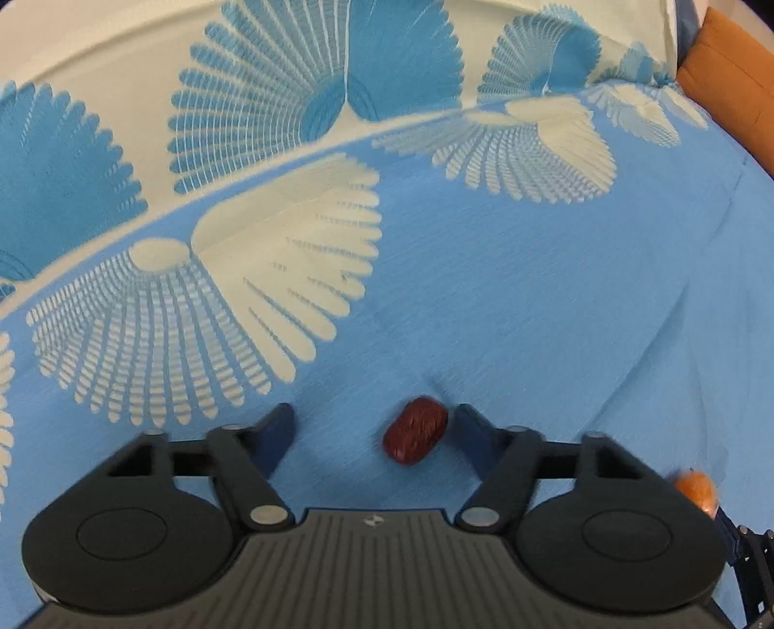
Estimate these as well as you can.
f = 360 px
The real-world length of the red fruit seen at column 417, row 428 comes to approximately 2.7 cm.
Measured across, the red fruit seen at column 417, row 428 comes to 1.8 cm.
